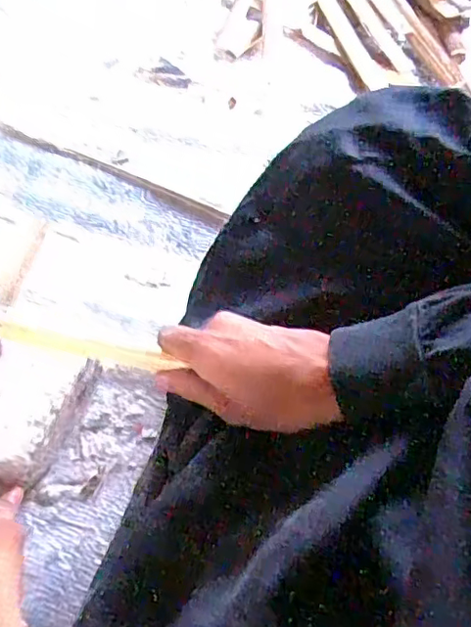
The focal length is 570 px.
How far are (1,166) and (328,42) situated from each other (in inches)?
18.04

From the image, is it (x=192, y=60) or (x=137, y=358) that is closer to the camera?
(x=137, y=358)

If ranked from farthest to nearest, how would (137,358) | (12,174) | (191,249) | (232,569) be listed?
(12,174), (191,249), (137,358), (232,569)

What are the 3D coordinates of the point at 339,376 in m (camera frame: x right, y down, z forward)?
(0.068, 0.040, 0.374)

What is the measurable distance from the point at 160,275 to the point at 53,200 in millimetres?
175

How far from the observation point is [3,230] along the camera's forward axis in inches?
25.70

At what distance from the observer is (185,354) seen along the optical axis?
40.0 centimetres

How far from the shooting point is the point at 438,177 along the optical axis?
1.400 feet

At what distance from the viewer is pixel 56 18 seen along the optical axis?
828mm

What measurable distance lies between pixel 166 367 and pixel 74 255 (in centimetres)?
27.8

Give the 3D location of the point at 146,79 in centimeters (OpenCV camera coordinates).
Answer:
(-12.1, -31.8, 75.4)

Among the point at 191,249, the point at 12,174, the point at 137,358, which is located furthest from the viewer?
the point at 12,174

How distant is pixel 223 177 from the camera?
0.66 m

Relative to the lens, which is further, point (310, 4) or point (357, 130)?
point (310, 4)

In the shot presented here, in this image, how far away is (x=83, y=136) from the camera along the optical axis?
70.1 cm

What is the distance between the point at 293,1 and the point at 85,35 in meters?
0.30

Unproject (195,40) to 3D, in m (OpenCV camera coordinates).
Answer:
(-0.056, -0.382, 0.770)

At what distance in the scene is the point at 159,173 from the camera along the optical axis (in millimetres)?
667

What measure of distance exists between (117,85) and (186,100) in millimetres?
99

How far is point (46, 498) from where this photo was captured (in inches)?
20.11

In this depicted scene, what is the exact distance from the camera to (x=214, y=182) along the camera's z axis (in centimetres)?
65.9

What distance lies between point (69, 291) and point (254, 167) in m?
0.25

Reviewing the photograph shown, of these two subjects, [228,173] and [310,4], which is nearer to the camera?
[228,173]
